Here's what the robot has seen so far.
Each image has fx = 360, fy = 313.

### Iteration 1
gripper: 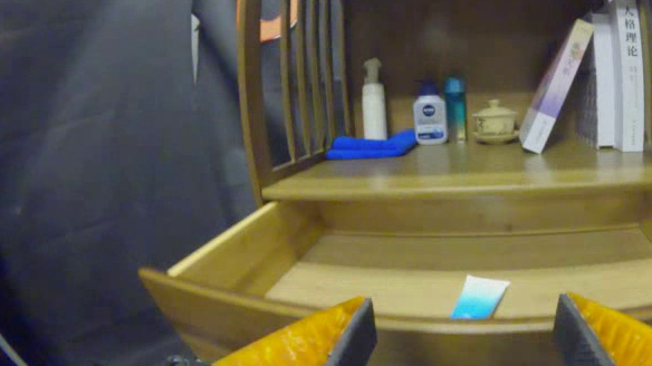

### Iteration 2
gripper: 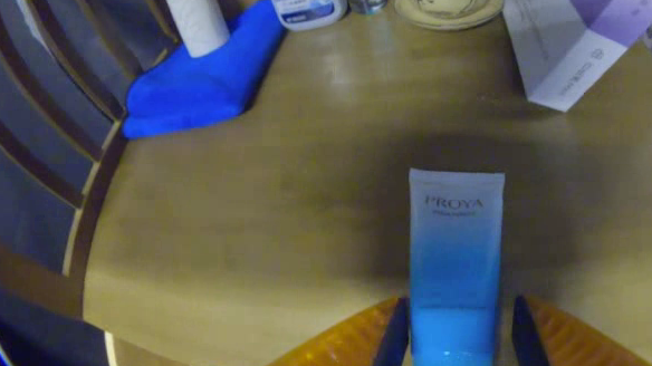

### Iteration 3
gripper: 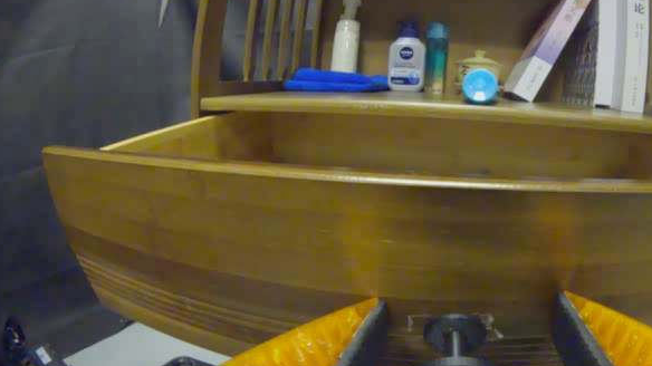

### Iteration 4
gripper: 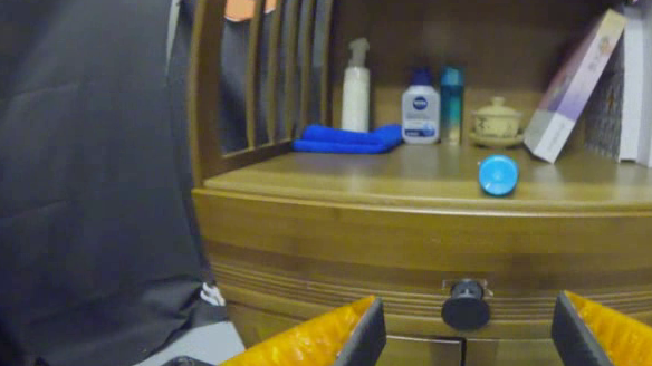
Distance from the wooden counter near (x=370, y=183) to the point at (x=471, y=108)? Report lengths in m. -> 0.319
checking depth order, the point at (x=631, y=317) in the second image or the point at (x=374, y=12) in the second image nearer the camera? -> point at (x=631, y=317) in the second image
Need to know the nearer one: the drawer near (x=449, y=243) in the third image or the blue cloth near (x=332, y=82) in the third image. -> drawer
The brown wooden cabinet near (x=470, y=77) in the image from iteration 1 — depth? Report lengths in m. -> 0.618
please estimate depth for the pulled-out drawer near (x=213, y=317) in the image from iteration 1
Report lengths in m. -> 0.244
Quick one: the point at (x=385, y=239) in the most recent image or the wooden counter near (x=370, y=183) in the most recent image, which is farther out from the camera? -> wooden counter near (x=370, y=183) in the most recent image
